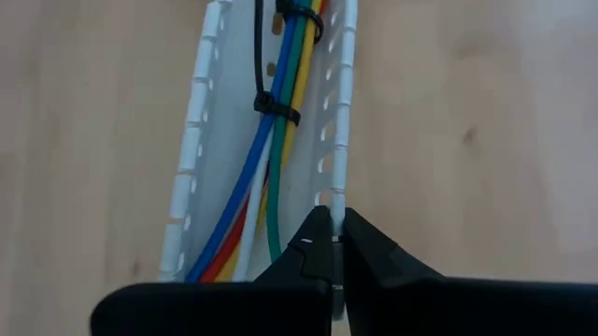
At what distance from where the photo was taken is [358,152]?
158 mm

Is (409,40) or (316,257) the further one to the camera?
(409,40)

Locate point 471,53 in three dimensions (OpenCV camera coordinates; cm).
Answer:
(9.6, -6.5, 16.9)

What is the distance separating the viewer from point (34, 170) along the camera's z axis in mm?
154

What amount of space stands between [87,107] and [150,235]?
77 mm

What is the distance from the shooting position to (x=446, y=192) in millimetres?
155

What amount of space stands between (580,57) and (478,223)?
0.11 meters

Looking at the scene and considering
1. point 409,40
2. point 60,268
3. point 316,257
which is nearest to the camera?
point 316,257

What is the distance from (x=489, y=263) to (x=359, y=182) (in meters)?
0.07

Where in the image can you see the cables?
(279, 121)

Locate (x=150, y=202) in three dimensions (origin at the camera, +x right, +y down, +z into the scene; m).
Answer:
(-0.075, 0.017, 0.152)

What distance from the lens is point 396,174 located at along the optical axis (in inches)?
6.16

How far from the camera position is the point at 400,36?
0.17 meters

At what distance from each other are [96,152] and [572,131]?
25.2 centimetres

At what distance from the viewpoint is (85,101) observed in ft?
0.53

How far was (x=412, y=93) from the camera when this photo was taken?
16.4 centimetres

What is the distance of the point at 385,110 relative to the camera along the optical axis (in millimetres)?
162

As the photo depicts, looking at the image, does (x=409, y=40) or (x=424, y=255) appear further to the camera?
(x=409, y=40)
